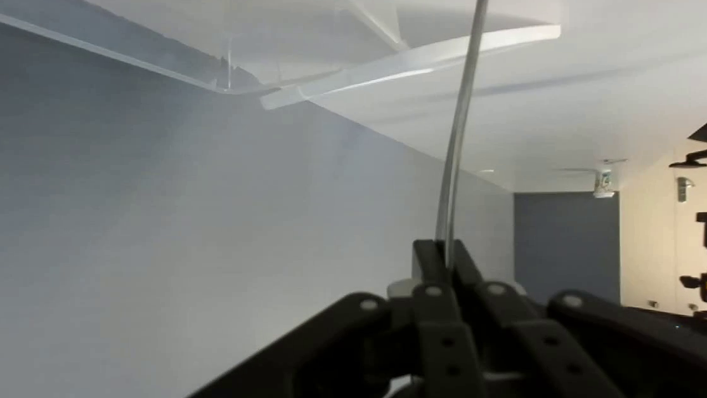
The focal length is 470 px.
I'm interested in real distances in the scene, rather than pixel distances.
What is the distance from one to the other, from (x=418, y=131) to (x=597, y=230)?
76.78 inches

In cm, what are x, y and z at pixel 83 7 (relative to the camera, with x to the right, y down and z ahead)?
(-25.1, -17.7, 44.1)

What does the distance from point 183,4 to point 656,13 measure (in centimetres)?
50.2

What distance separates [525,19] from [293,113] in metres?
0.399

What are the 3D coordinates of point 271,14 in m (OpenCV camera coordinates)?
(-0.082, -0.184, 0.472)

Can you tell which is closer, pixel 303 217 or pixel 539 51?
pixel 539 51

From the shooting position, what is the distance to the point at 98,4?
17.58 inches

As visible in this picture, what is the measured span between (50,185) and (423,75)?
519mm

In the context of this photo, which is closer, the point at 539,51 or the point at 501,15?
the point at 501,15

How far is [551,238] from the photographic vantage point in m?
2.682

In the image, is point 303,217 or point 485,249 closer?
point 303,217

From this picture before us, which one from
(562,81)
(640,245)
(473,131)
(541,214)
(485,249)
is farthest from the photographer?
(640,245)

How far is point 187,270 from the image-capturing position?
0.564 meters

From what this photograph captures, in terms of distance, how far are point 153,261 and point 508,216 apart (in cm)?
243.0

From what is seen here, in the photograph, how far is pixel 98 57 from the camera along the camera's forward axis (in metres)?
0.485

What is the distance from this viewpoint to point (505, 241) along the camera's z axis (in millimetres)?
2588

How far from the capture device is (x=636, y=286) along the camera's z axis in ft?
11.060

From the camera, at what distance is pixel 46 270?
427 millimetres

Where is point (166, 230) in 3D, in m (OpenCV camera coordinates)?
(-0.217, 0.037, 0.540)

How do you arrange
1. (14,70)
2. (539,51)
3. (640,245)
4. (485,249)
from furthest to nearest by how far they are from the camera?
(640,245) > (485,249) > (539,51) > (14,70)

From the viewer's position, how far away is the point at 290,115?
787mm

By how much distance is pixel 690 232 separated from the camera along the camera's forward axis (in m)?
3.270

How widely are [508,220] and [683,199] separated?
1557 mm
